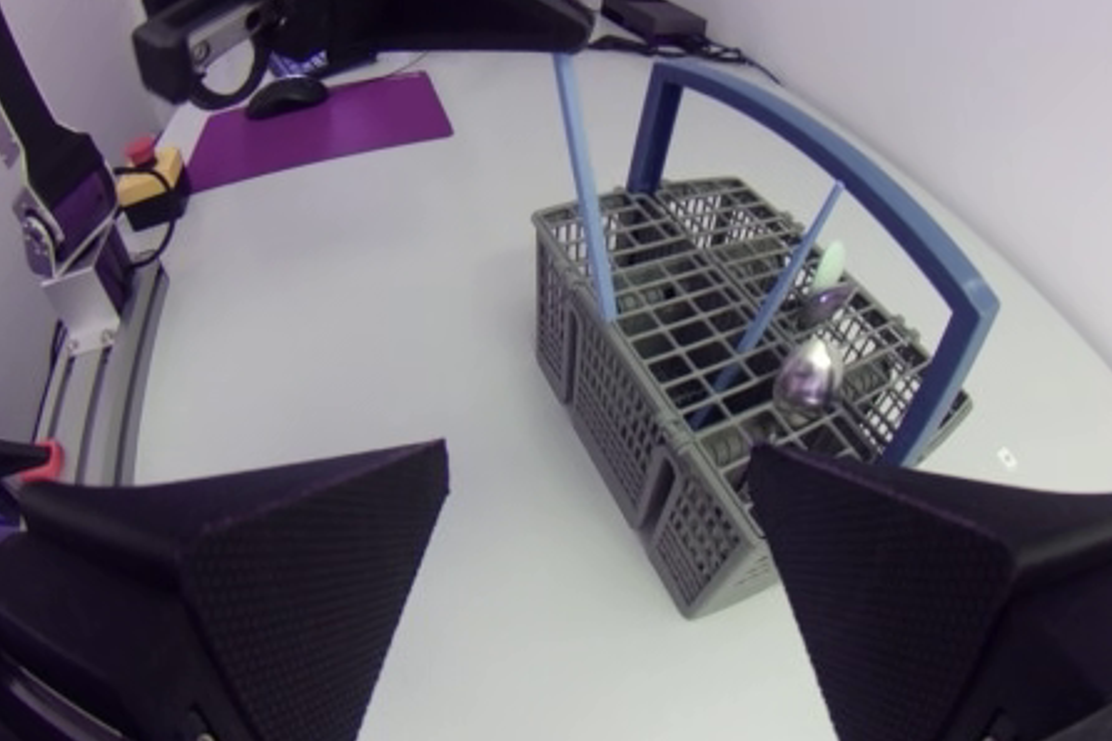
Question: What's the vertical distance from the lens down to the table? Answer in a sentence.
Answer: The camera is at 29.9 cm.

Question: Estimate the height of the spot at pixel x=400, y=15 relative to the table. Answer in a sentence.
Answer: It's 25.6 cm up.

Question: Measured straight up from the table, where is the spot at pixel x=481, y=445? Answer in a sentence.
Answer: It's 0.0 cm up.

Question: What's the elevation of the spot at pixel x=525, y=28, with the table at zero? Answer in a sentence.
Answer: It's 25.4 cm up.

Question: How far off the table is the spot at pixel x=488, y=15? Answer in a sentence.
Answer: Its height is 25.7 cm.

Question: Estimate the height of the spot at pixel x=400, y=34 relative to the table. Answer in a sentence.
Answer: It's 25.0 cm up.

